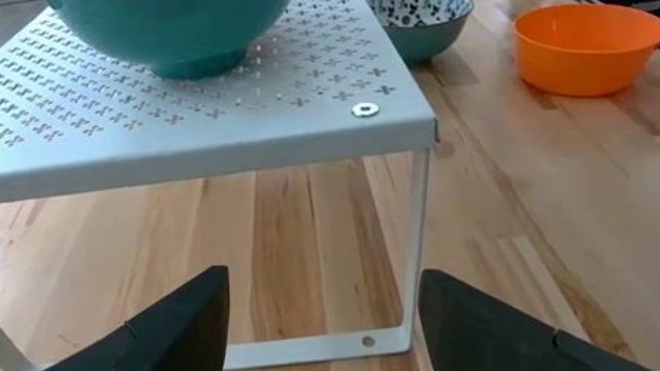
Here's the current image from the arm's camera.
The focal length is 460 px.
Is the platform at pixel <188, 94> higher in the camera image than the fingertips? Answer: Yes.
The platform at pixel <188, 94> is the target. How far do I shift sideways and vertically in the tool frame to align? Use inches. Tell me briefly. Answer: Move the gripper 2.1 in left and 1.4 in up.
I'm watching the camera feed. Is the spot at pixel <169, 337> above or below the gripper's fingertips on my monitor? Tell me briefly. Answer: In the photo, the spot at pixel <169, 337> is below the gripper's fingertips.
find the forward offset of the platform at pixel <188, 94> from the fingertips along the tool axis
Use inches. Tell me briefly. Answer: 3.9 in or so.
